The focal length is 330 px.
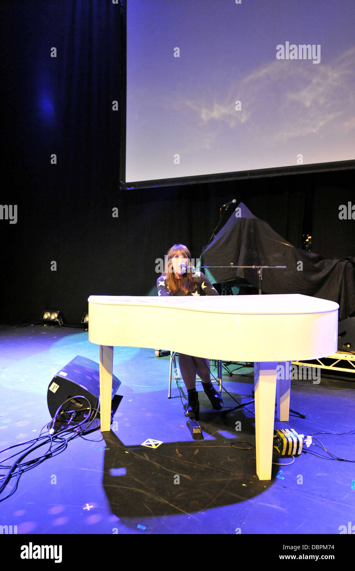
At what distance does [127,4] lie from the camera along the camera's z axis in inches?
185

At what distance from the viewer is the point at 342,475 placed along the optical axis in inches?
63.0

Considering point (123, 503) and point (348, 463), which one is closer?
point (123, 503)

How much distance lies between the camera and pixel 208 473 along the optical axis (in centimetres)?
163

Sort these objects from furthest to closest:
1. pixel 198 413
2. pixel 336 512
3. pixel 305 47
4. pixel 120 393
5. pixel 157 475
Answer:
pixel 305 47, pixel 120 393, pixel 198 413, pixel 157 475, pixel 336 512

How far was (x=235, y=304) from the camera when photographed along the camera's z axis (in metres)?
1.72

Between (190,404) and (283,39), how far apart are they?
3924mm

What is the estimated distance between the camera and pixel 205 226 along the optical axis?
474cm

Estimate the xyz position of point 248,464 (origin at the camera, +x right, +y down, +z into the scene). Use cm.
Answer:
(37, 92, 172)

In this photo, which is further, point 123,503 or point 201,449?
point 201,449

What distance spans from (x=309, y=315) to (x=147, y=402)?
5.22ft

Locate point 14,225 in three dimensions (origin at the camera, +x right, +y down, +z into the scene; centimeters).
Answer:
(-309, -114, 631)

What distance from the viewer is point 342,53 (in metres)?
3.42

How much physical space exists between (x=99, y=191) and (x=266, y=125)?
9.46 ft

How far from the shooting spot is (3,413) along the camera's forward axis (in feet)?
7.61

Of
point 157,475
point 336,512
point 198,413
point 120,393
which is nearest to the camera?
point 336,512

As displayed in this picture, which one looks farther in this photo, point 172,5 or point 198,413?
point 172,5

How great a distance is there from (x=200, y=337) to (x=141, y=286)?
3887 mm

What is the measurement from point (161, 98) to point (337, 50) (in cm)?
217

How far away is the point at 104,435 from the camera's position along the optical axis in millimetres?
2031

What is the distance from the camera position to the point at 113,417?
229 centimetres

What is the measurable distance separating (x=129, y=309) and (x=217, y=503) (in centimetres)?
96

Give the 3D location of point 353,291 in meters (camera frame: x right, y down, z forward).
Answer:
(1.67, 0.06, 3.15)
